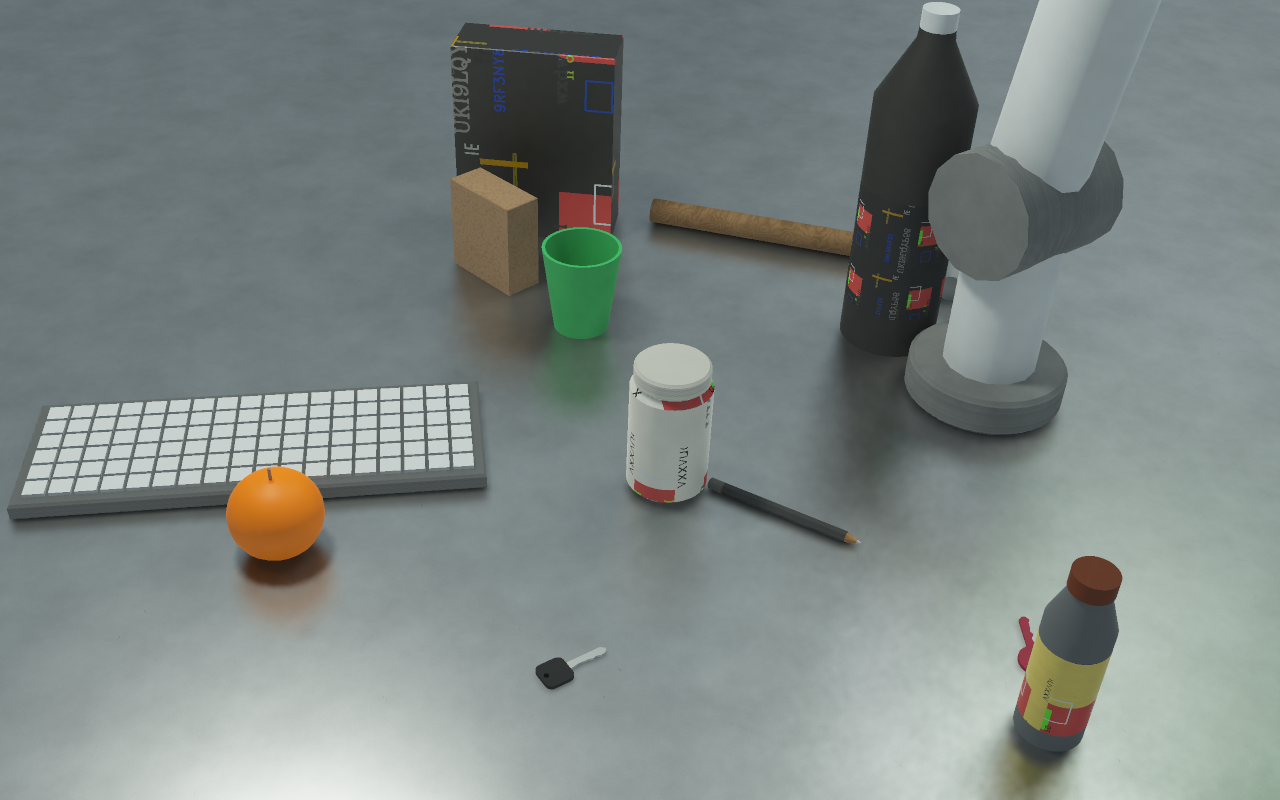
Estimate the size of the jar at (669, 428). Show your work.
True size ≈ 12.4 cm
Edge pixels: (667, 502), (673, 343)
Size in the image = sqrt((673 - 667)^2 + (502 - 343)^2) = 159 px
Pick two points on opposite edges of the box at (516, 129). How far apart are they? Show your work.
True size ≈ 16.5 cm
Edge pixels: (454, 128), (620, 133)
Size in the image = sqrt((620 - 454)^2 + (133 - 128)^2) = 166 px
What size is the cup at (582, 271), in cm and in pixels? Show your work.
True size ≈ 10.3 cm
Edge pixels: (582, 227), (582, 338)
Size in the image = 338 - 227 = 111 px
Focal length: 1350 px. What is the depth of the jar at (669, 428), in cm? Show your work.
Distance from the camera = focal length * true size / size in the image = 1350 * 12.4 / 159 = 105.3 cm
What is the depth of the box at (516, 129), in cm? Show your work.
Distance from the camera = focal length * true size / size in the image = 1350 * 16.5 / 166 = 134.2 cm
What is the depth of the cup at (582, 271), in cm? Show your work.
Distance from the camera = focal length * true size / size in the image = 1350 * 10.3 / 111 = 125.3 cm
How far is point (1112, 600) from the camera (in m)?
0.812
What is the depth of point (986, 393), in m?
1.138
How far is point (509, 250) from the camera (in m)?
1.272
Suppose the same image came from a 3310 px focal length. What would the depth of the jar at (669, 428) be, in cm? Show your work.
Distance from the camera = focal length * true size / size in the image = 3310 * 12.4 / 159 = 258.1 cm
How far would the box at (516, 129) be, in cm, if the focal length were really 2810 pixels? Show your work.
Distance from the camera = focal length * true size / size in the image = 2810 * 16.5 / 166 = 279.3 cm
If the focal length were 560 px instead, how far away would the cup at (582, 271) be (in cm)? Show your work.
Distance from the camera = focal length * true size / size in the image = 560 * 10.3 / 111 = 52.0 cm
